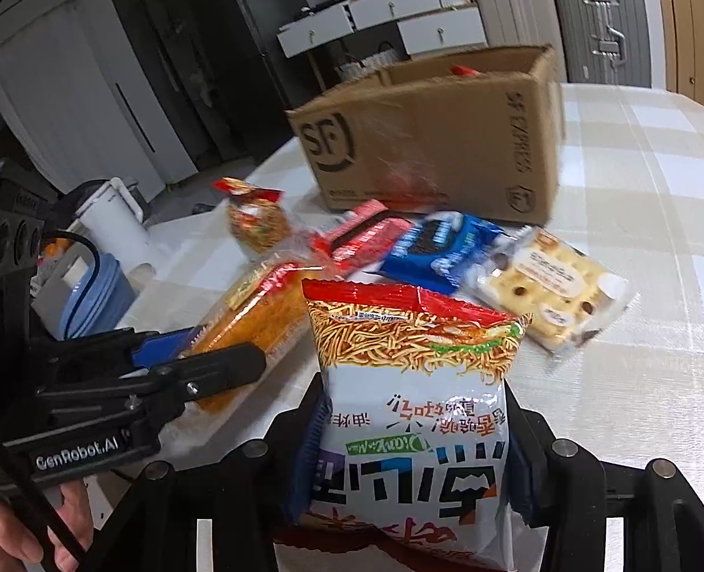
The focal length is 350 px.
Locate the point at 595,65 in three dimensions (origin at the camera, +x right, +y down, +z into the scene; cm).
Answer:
(85.2, -84.1, 86.7)

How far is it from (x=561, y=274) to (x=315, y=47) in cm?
188.9

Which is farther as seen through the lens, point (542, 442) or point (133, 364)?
point (133, 364)

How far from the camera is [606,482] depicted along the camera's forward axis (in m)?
0.052

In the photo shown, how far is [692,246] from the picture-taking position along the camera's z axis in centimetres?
14.4

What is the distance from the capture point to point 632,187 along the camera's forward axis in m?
0.202

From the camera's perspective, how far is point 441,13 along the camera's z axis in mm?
1054

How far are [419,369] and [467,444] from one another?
0.025 metres

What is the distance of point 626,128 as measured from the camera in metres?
0.263

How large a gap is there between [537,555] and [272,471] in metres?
0.108

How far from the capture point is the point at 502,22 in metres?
0.959

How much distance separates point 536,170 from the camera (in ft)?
0.585

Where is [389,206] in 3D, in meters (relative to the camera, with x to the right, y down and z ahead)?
(0.029, -0.063, 0.272)

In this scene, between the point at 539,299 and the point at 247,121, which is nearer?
the point at 539,299

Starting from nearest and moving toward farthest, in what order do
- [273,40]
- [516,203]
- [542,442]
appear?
[542,442], [516,203], [273,40]

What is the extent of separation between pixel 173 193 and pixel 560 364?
3.456 m

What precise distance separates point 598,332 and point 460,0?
1.472 m

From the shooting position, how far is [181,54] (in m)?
1.802

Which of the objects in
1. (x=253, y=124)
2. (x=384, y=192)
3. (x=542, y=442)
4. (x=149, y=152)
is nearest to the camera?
(x=542, y=442)

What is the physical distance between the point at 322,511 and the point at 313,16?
1.778m

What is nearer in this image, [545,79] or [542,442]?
[542,442]

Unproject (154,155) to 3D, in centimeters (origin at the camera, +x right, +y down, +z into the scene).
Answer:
(-190.0, -120.5, 275.0)

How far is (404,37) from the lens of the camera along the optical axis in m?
1.209
